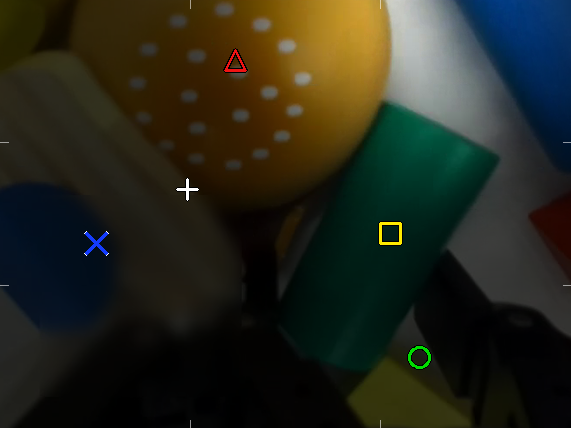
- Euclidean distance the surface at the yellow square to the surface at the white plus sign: 5 cm
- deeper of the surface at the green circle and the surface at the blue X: the surface at the green circle
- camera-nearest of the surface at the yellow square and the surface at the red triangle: the surface at the red triangle
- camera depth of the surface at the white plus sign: 13 cm
